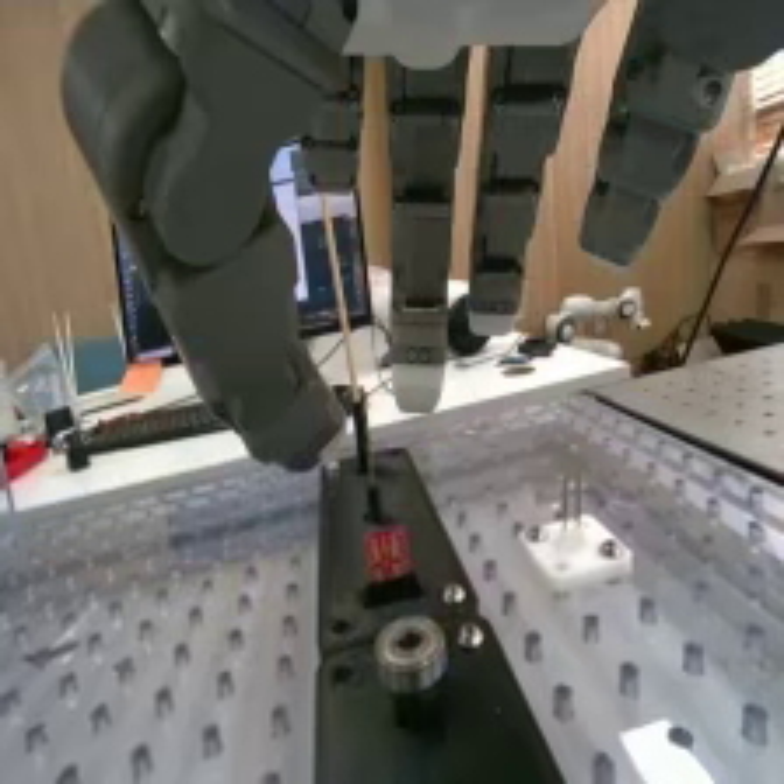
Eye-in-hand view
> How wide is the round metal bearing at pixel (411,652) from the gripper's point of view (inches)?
1 in.
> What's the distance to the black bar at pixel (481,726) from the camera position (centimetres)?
15 cm.
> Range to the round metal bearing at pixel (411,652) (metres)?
0.15 m.
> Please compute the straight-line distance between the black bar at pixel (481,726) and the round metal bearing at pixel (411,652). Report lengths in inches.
1 in.
